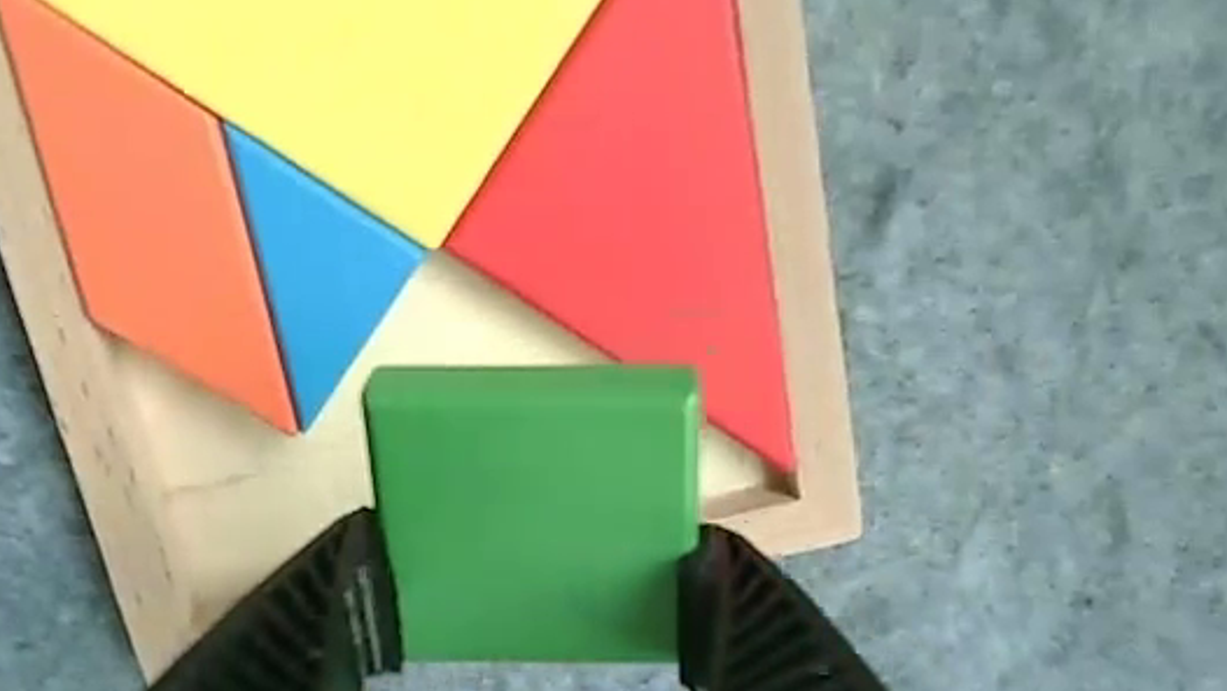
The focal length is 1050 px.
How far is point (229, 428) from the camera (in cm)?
16.5
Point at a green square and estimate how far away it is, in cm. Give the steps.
Pixel: (533, 484)
Endpoints: (381, 513), (696, 513)
Size in pixels = 696 - 381 = 315 px
Physical size ≈ 3.5 cm
Depth = focal length * physical size / size in pixels = 1050 * 3.5 / 315 = 11.7 cm
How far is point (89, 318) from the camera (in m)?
0.153
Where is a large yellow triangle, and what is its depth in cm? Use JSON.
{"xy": [383, 38], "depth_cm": 14.7}
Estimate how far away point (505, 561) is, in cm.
12.0
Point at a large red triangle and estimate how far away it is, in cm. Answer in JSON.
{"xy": [616, 213], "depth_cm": 15.8}
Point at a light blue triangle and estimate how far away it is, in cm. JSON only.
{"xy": [337, 267], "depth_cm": 15.5}
